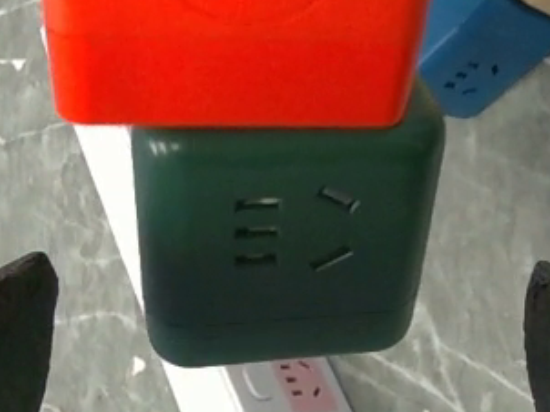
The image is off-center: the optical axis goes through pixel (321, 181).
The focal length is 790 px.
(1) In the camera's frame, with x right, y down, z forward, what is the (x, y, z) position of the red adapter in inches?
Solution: (-0.7, -0.9, 4.7)
